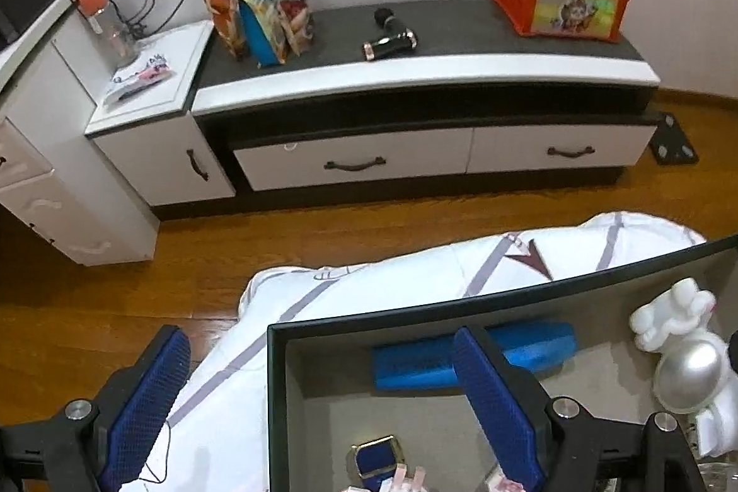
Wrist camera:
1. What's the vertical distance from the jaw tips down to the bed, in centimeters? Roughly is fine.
8 cm
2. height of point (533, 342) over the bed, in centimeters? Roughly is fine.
2 cm
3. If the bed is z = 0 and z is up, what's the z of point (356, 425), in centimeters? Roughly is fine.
0 cm
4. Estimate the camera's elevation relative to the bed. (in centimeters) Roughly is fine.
20 cm
